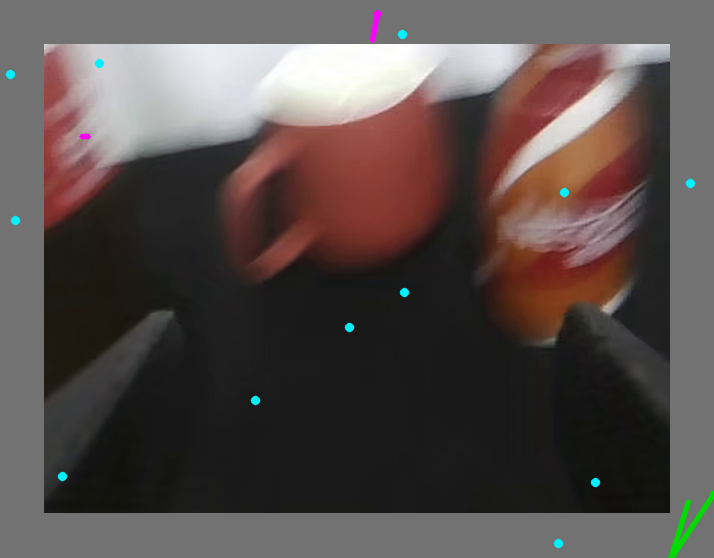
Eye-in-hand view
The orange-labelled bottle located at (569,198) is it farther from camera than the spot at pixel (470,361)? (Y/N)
N
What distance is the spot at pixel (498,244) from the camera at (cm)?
20.4
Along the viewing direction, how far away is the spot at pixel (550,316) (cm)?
21.2
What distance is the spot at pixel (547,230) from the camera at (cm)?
18.9
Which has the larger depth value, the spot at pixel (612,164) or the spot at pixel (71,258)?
spot at pixel (71,258)
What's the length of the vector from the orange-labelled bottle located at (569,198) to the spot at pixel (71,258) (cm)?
20.6
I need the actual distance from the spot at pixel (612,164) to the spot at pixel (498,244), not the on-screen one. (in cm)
4.0
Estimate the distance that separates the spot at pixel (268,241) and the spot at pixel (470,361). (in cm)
10.1
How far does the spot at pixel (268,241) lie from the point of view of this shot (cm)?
28.6
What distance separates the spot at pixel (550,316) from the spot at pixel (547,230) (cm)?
3.3
